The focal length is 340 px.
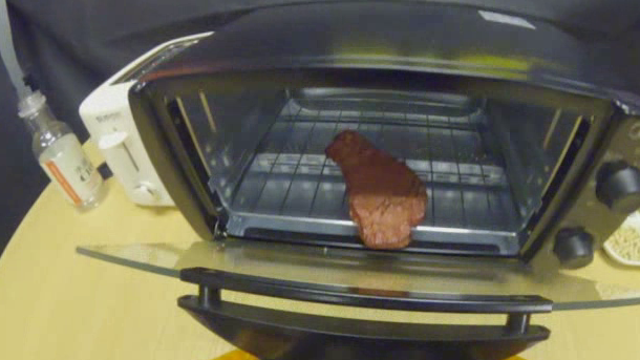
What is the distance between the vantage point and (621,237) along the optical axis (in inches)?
9.83

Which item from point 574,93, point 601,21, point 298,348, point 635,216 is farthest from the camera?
point 601,21

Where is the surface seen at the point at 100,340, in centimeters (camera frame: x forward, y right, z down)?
(23.6, -22.3, 16.5)

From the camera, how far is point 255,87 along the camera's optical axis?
0.588 ft

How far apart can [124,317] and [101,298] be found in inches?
1.81

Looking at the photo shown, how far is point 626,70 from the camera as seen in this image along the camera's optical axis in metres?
0.396

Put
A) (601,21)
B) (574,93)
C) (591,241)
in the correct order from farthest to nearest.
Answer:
(601,21) > (591,241) > (574,93)

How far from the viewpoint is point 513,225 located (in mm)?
245

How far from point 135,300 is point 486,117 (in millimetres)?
445

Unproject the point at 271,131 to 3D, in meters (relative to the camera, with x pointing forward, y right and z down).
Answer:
(0.370, -0.055, -0.062)

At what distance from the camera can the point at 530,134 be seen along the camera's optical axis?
0.230 m

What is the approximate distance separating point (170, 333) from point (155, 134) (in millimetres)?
190

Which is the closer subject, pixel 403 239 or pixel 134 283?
pixel 403 239

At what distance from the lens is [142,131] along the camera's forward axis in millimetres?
206

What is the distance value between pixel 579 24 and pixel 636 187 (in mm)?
450

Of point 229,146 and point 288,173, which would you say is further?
point 288,173

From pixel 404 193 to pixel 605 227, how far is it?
167mm

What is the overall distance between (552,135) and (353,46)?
0.491ft

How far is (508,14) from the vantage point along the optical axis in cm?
40.1

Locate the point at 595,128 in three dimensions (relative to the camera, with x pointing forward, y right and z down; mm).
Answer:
(143, 154, -40)

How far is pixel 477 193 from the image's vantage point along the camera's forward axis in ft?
0.914

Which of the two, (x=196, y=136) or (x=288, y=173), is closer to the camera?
(x=196, y=136)

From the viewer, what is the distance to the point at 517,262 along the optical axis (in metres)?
0.238
